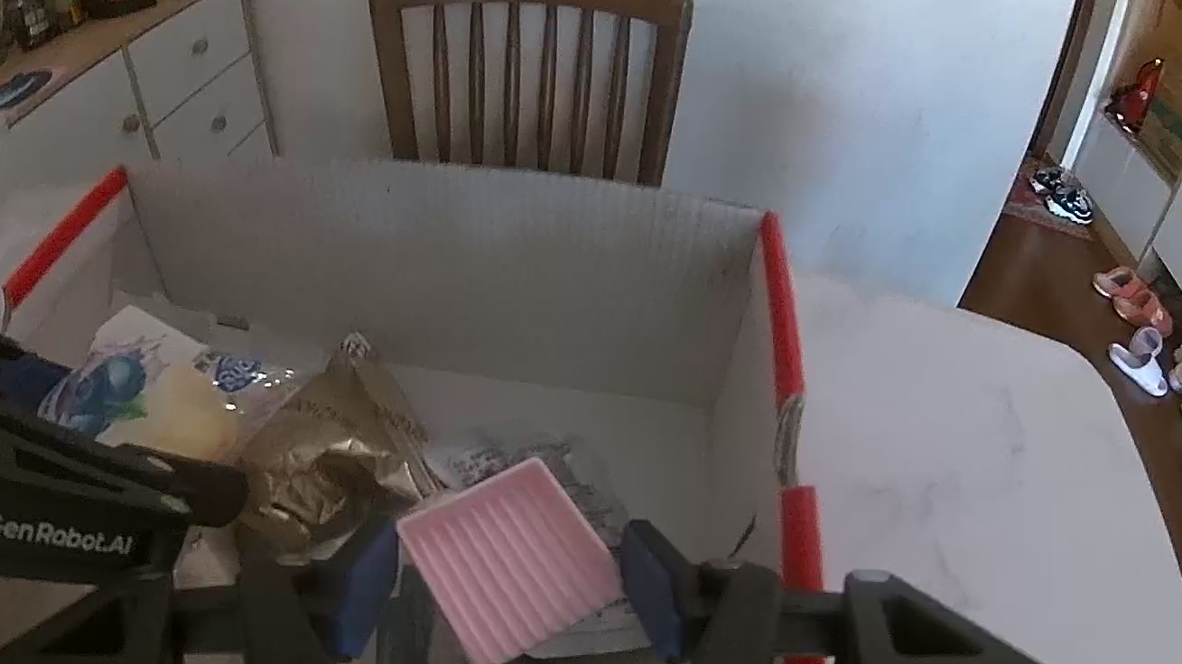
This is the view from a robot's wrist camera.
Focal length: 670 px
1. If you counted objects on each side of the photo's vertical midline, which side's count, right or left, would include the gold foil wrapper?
left
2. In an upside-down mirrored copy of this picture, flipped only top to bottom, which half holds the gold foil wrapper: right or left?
left
